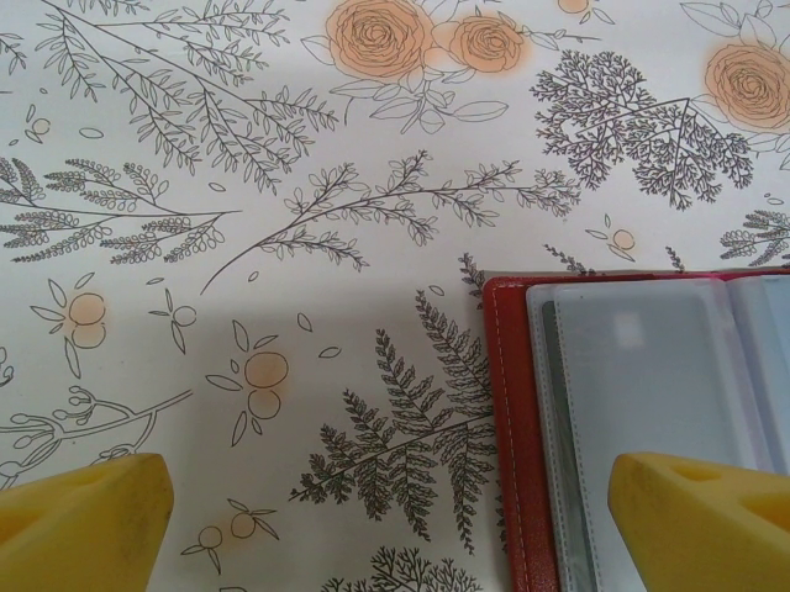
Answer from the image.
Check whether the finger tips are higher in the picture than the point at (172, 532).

yes

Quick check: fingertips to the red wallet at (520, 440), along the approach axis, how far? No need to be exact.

4cm

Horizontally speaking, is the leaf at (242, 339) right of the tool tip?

no

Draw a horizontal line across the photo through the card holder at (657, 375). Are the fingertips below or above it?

below

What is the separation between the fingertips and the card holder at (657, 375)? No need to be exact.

10cm

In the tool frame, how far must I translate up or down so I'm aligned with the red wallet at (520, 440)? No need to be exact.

3cm down

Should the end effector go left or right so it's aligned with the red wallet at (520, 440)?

right

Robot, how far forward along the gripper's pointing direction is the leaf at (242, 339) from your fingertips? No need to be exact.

6cm

